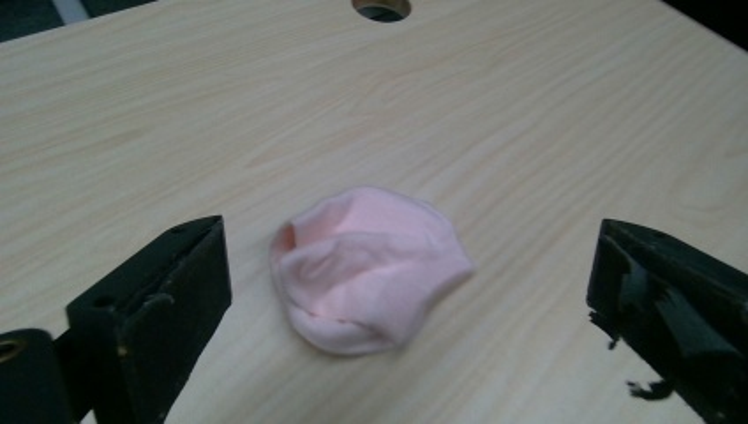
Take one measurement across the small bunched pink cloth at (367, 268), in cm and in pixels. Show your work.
Real span ≈ 7.5 cm
Edge pixels: (330, 198), (406, 342)
Apparent span = √((406 - 330)² + (342 - 198)²) = 163 px
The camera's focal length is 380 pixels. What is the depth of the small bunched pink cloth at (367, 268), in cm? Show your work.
Distance = focal length · real span / apparent span = 380 · 7.5 / 163 = 17.5 cm
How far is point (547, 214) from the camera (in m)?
0.221
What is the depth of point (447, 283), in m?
0.191
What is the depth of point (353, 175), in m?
0.219
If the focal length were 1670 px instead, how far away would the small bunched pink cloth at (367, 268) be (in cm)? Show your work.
Distance = focal length · real span / apparent span = 1670 · 7.5 / 163 = 76.8 cm
